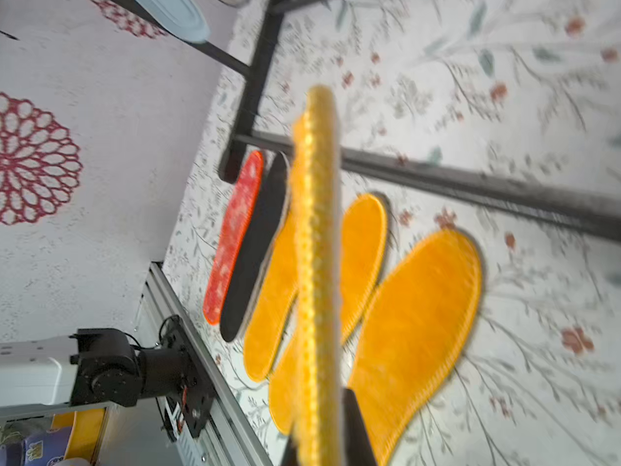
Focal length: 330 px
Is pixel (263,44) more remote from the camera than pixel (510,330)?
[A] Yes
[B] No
A

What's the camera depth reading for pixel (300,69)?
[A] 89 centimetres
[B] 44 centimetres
B

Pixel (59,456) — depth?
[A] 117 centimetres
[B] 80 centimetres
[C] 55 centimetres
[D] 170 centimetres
B

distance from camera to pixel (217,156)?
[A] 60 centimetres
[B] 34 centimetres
A

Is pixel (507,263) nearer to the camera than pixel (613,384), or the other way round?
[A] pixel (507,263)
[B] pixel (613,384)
B

